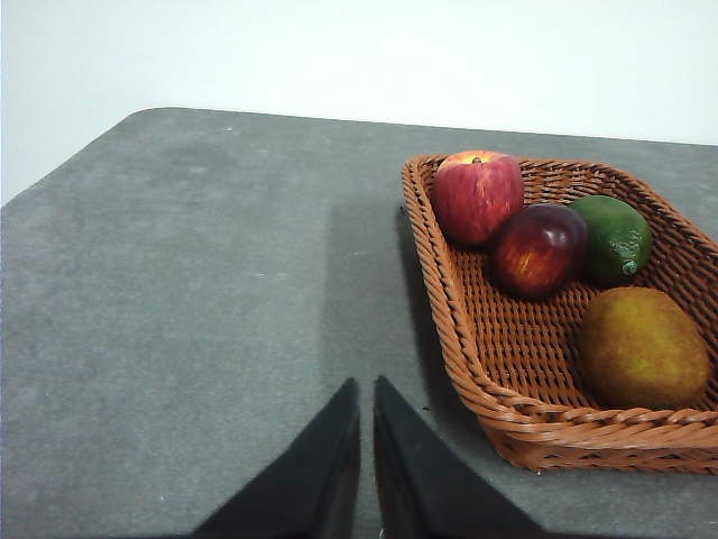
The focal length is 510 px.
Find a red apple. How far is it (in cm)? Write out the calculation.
Pixel: (477, 197)
Edges: (477, 151), (477, 245)
Apparent span = 245 - 151 = 94 px
True span ≈ 7.2 cm
Depth = focal length * true span / apparent span = 510 * 7.2 / 94 = 39.1 cm
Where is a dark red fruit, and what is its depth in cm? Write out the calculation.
Pixel: (535, 250)
Edges: (533, 299), (545, 203)
Apparent span = sqrt((545 - 533)^2 + (299 - 203)^2) = 97 px
True span ≈ 6.4 cm
Depth = focal length * true span / apparent span = 510 * 6.4 / 97 = 33.6 cm
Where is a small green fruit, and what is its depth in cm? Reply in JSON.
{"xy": [613, 238], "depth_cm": 34.3}
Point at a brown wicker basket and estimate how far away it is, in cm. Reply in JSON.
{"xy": [470, 337], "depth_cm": 22.9}
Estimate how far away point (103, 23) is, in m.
0.624
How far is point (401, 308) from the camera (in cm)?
34.6
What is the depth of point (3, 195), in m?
0.736
